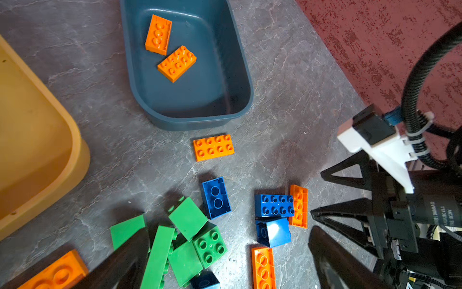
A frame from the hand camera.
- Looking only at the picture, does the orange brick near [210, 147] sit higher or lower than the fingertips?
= Higher
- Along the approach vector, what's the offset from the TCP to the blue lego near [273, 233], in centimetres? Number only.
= 9.4
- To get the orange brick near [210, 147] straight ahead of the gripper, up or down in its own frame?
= down
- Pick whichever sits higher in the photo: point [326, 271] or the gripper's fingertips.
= The gripper's fingertips
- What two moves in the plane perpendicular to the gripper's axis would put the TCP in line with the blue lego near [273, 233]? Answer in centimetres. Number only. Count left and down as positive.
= [-6.6, 12.7]
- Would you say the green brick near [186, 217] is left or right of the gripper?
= left
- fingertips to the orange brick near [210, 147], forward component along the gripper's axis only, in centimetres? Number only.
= 16.7
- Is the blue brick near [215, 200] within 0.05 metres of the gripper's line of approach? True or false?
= False
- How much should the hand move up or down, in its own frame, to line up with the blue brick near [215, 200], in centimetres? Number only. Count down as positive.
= 8.7
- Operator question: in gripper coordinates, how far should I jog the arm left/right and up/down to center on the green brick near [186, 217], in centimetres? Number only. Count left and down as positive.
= [5.0, 7.8]
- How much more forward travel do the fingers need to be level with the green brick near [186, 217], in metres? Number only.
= 0.080
